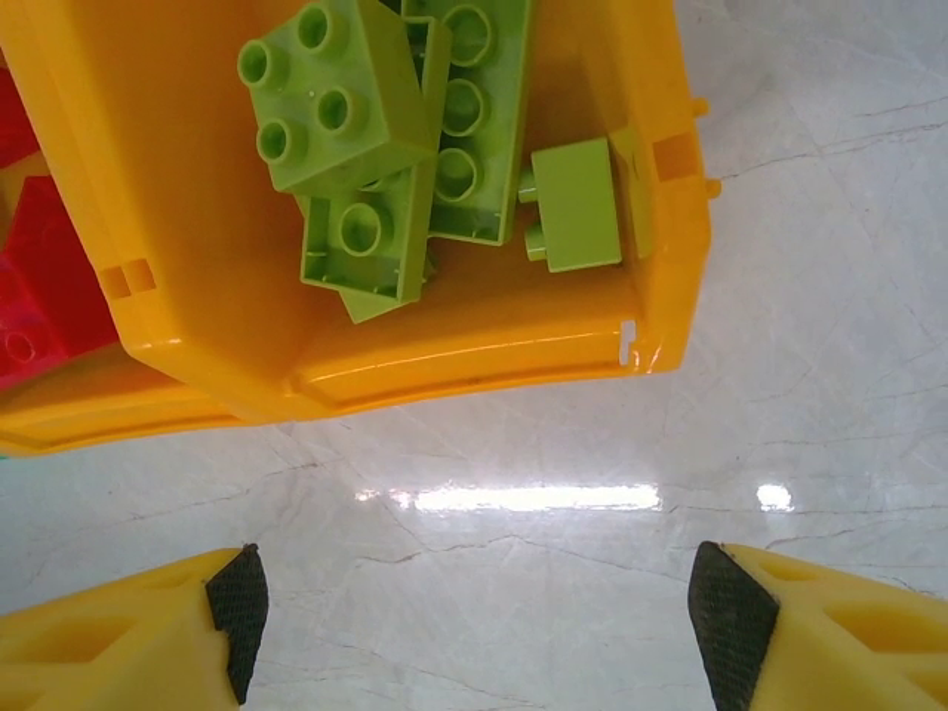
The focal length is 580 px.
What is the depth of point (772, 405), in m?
0.19
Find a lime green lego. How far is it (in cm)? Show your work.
Pixel: (573, 236)
Edges: (561, 146), (576, 268)
Apparent size = sqrt((576 - 561)^2 + (268 - 146)^2) = 123 px
Actual size ≈ 3.1 cm
Distance from the camera = focal length * actual size / apparent size = 580 * 3.1 / 123 = 14.6 cm
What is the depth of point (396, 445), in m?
0.22
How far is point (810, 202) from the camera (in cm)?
16.8
